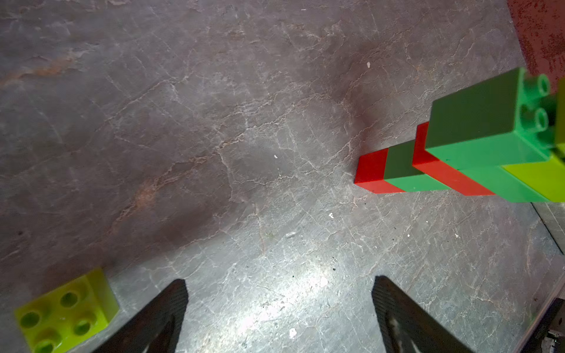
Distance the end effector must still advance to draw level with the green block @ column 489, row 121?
Approximately 3.5cm
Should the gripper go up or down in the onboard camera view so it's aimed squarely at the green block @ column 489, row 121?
Up
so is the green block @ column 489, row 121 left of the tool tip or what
No
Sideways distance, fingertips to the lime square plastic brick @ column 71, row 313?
Left: 11.5cm
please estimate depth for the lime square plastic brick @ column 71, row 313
Approximately 10.9cm
